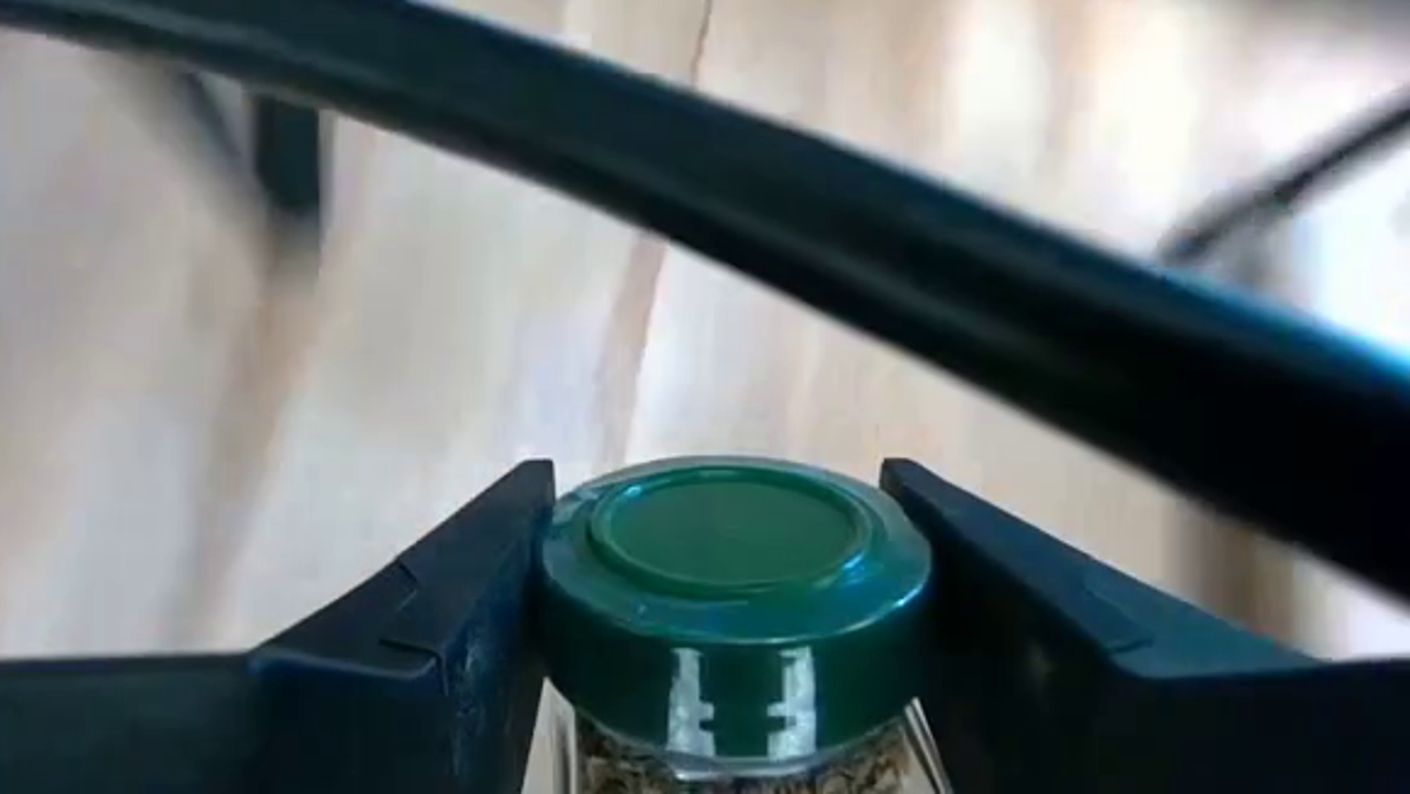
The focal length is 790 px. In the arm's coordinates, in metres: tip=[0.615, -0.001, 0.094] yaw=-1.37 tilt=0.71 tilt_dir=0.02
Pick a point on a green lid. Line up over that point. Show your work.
Green lid: at (585, 612)
Going straight down, the gripper lands at: (722, 494)
Error right in the picture ≈ -0.021 m
Error up in the picture ≈ -0.016 m
Picture right, in the arm's axes = (cos(yaw), sin(yaw)) = (cos(-1.37), sin(-1.37)) = (0.199, -0.980)
Picture up, in the arm's axes = (-sin(yaw), cos(yaw)) = (0.980, 0.199)
Move = error right * picture right + error up * picture up = -0.021 * (0.199, -0.980) + (-0.016) * (0.980, 0.199) = (-0.020, 0.017) m
Target = tip + move = (0.615, -0.001) + (-0.020, 0.017) = (0.595, 0.016) m
Length of the move = sqrt((-0.020)^2 + 0.017^2) = 0.026 m
Already lined up (within 0.02 m)? 0.026 >= 0.02, so no
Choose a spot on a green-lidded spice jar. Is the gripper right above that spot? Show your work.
Green-lidded spice jar: at (734, 612)
Going straight down, the gripper lands at: (722, 494)
Error right in the picture ≈ -0.007 m
Error up in the picture ≈ -0.016 m
Picture right, in the arm's axes = (cos(yaw), sin(yaw)) = (cos(-1.37), sin(-1.37)) = (0.199, -0.980)
Picture up, in the arm's axes = (-sin(yaw), cos(yaw)) = (0.980, 0.199)
Move = error right * picture right + error up * picture up = -0.007 * (0.199, -0.980) + (-0.016) * (0.980, 0.199) = (-0.017, 0.004) m
Target = tip + move = (0.615, -0.001) + (-0.017, 0.004) = (0.598, 0.003) m
Length of the move = sqrt((-0.017)^2 + 0.004^2) = 0.017 m
Lined up (within 0.02 m)? 0.017 < 0.02, so yes
